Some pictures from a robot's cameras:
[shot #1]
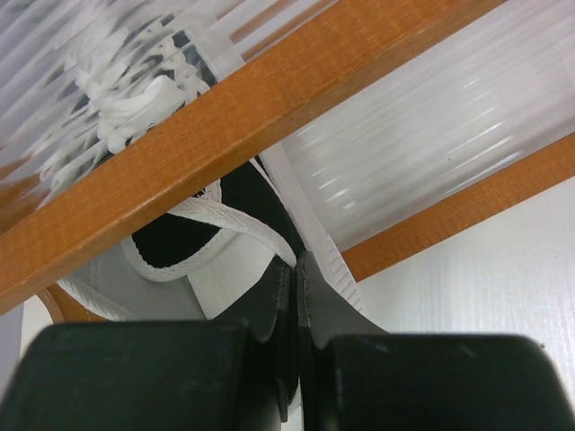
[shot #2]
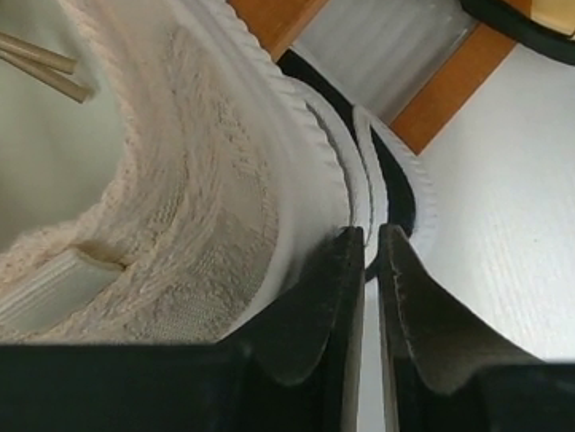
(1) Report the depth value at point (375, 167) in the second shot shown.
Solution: Approximately 0.223 m.
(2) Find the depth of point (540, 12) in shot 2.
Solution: About 0.226 m.
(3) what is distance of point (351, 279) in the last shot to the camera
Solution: About 0.115 m from the camera.
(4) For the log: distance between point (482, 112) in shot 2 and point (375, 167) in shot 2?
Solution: Estimated: 0.109 m.
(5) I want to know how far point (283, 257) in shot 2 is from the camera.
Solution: 0.118 m or so.
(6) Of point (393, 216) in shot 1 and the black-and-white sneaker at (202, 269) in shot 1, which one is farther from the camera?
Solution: The farther one is point (393, 216) in shot 1.
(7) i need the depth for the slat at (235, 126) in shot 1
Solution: Depth: 0.087 m.
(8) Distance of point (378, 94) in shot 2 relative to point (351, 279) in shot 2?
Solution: 0.200 m
